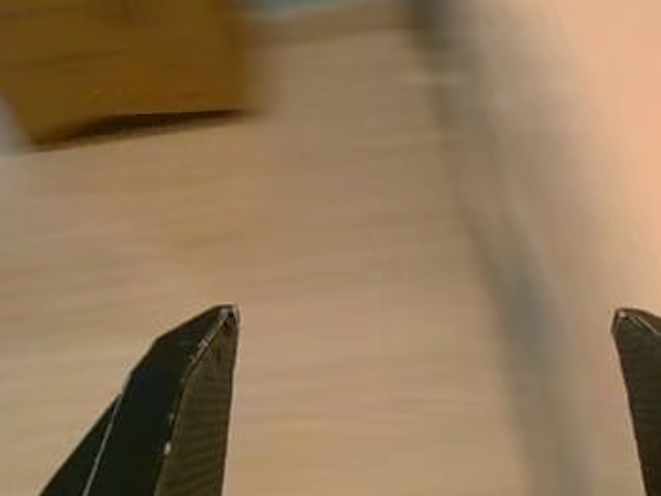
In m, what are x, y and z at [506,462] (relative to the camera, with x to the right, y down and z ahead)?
(0.190, 0.231, 0.836)

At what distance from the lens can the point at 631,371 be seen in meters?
0.107

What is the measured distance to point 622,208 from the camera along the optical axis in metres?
0.472

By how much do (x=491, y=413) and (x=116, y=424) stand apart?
2.718 ft

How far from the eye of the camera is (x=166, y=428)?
75 millimetres

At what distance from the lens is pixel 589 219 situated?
1.589ft

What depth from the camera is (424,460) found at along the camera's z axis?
85.4cm

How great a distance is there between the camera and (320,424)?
89.9 centimetres

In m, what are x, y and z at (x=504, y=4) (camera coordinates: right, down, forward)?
(0.163, -0.227, 0.716)

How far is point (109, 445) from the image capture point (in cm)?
7.8

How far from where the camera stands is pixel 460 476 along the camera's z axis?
838mm

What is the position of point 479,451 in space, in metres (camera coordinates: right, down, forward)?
(0.164, 0.222, 0.848)

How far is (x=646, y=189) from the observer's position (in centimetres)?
47.7
